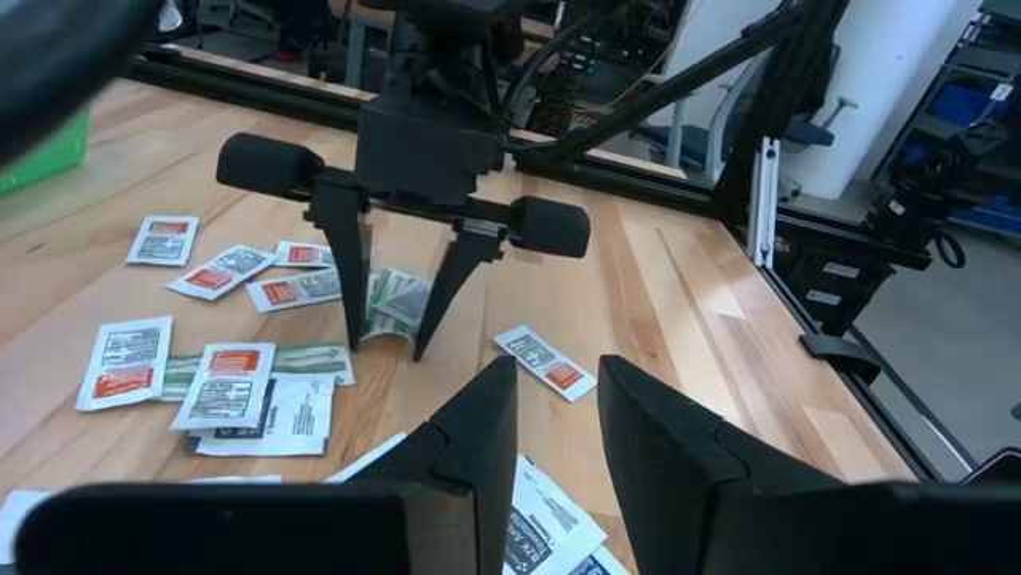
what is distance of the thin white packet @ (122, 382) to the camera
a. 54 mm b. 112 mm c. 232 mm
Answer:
c
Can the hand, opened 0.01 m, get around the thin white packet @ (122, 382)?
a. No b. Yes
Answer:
a
